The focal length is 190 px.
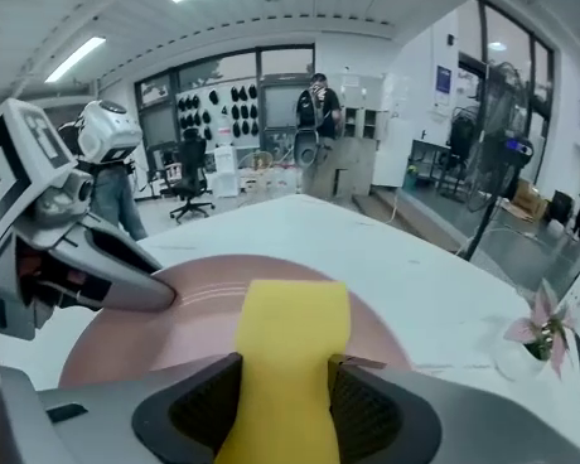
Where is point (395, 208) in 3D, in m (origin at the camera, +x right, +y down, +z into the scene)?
(1.280, -0.312, 2.179)

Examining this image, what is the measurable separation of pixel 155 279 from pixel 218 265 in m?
0.055

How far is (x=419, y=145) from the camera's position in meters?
2.755

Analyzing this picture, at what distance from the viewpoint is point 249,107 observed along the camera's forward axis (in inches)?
123.64

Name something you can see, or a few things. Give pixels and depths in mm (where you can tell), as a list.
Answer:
- scrubber (285, 365): 91 mm
- plate (183, 309): 150 mm
- flower (540, 330)

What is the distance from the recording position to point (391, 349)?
0.113 meters

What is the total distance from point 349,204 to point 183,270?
2824 mm

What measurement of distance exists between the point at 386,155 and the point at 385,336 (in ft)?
10.301

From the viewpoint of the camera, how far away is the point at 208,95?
9.912ft

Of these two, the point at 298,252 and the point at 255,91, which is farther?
the point at 255,91

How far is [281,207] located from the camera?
46.2 cm

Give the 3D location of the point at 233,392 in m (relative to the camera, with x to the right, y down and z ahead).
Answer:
(-0.031, 0.086, 0.078)

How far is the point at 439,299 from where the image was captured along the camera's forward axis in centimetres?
19.3

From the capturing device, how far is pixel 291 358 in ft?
0.305

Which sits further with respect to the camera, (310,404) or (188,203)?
(188,203)

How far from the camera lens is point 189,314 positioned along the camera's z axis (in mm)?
151

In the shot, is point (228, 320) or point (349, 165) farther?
point (349, 165)

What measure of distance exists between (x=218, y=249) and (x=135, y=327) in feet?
0.594
